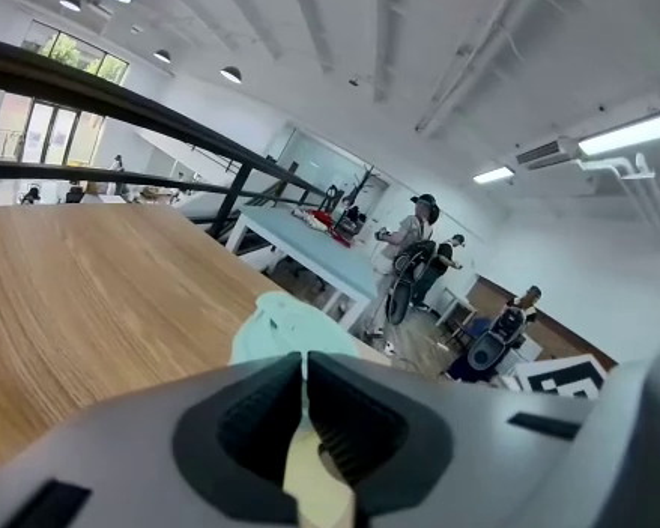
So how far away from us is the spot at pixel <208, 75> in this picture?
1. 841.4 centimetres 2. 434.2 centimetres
2
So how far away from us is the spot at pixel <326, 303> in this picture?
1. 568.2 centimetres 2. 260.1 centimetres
2
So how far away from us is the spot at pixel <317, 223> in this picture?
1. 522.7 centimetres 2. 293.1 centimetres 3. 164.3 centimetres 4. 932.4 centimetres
3
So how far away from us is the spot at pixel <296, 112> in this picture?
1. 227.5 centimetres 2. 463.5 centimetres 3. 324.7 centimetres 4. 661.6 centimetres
2
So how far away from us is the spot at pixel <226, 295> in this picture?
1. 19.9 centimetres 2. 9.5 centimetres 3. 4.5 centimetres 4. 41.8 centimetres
4
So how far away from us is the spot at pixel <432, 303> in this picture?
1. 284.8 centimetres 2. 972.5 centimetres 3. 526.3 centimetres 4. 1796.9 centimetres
3
